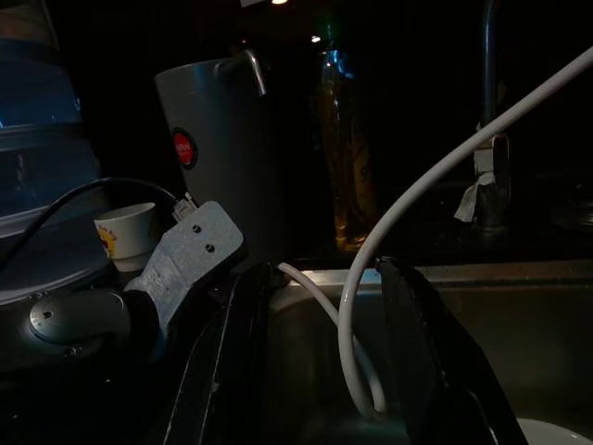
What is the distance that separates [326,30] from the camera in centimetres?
40.8

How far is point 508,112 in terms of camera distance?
294 mm

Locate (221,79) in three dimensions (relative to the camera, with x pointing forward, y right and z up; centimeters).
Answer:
(37.9, -7.2, 13.6)

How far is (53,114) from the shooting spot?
1.780ft

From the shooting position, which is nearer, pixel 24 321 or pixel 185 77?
pixel 24 321

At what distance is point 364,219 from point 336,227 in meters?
0.037

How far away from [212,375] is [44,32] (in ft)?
2.030

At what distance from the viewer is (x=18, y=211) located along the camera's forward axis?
0.477m

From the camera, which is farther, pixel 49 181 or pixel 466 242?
pixel 49 181

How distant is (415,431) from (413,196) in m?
0.255

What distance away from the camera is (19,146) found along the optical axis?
1.500 feet

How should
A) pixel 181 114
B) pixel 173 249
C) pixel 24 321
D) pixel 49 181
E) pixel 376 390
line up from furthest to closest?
pixel 49 181, pixel 181 114, pixel 376 390, pixel 173 249, pixel 24 321

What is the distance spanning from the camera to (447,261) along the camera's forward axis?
41.5 cm

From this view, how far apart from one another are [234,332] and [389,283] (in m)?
0.045

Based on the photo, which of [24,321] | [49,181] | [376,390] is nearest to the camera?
[24,321]

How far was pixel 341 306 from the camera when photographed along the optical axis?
287 millimetres

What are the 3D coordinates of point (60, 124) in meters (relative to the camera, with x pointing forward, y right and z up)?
(0.499, -0.309, 0.119)

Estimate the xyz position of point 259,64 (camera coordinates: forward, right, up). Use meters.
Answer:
(0.289, -0.026, 0.115)

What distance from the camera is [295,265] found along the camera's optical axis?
0.462m

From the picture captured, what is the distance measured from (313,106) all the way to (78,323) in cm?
32.3

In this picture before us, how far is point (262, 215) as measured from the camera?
436mm

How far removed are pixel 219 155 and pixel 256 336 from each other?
350 mm
